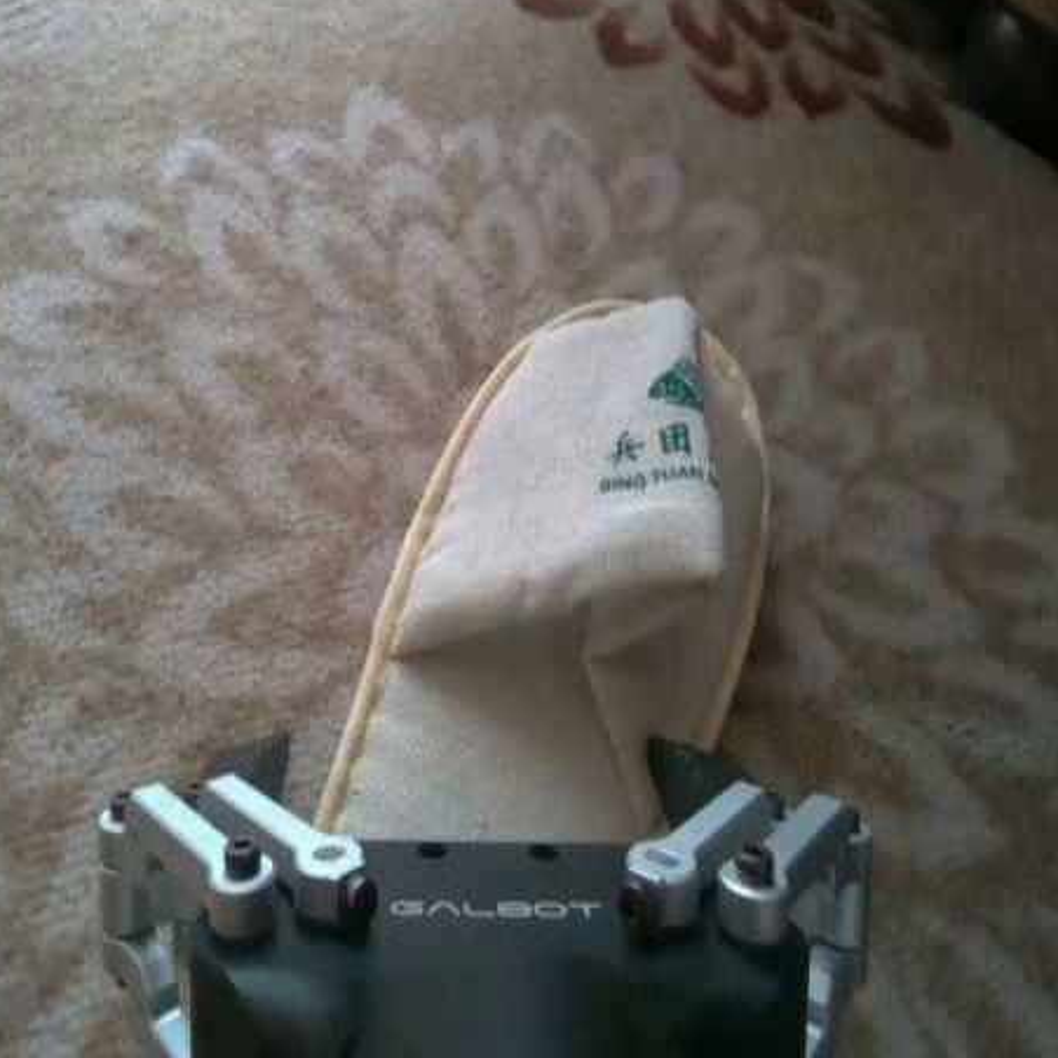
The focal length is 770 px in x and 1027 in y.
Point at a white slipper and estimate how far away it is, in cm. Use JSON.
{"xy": [566, 618], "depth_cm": 20.2}
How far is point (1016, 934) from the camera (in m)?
0.217
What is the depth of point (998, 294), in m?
0.376
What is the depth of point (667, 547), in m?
0.191
